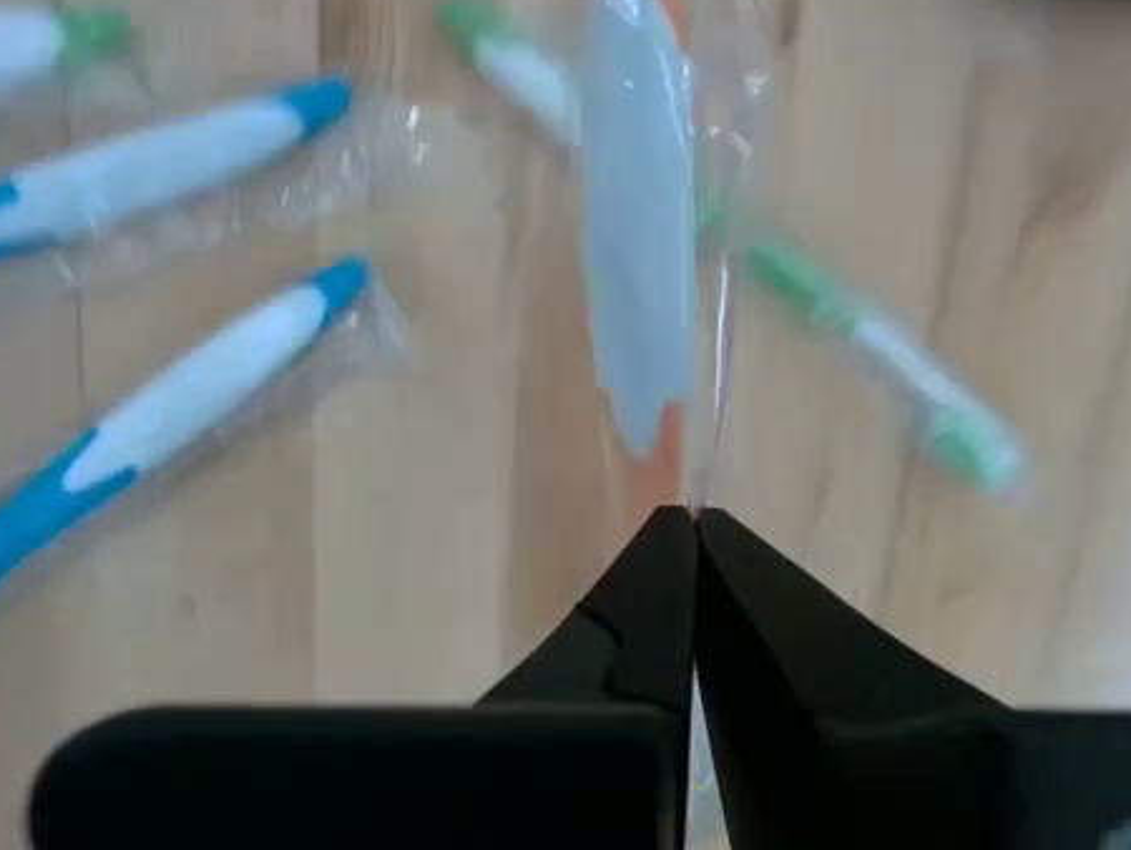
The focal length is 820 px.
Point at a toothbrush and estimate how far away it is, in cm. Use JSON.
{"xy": [79, 192], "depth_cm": 14.8}
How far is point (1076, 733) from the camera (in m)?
0.04
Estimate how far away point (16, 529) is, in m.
0.16
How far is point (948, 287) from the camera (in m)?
0.22
